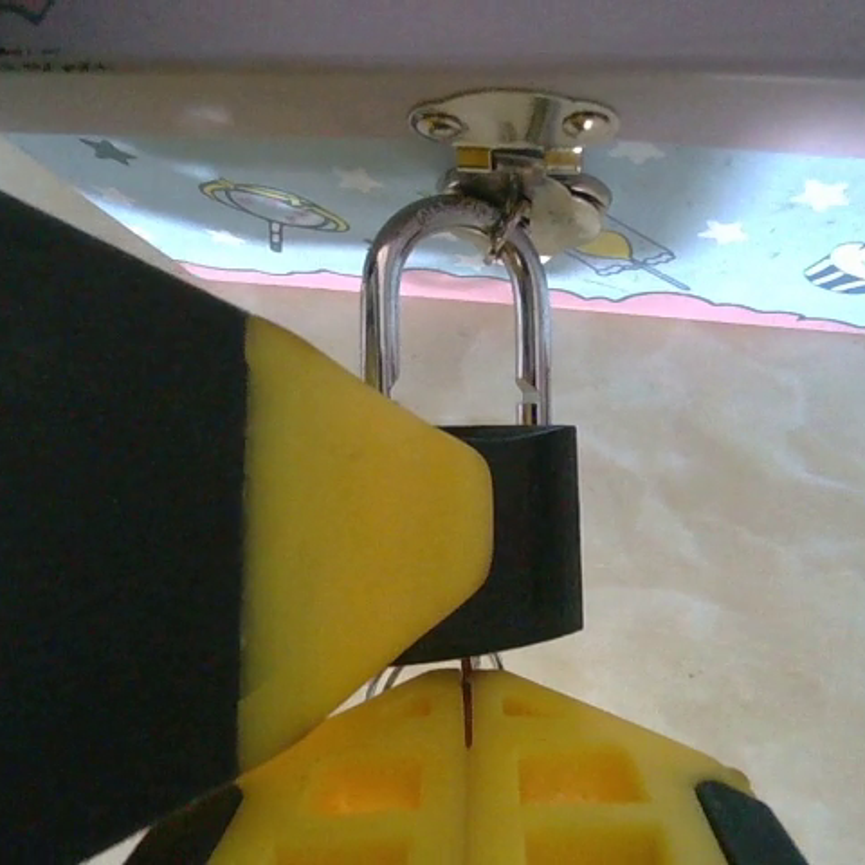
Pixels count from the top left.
Input: One statement says the pale-blue cartoon-printed tin seen at (748, 208) is right of the image centre; another says it is left. Which should be accepted, the second or the first?
Output: The first.
Input: Drag the pale-blue cartoon-printed tin seen at (748, 208) horizontally toward the nearest side edge of the frame. Which of its sides is at the back, right or left?
Output: Left.
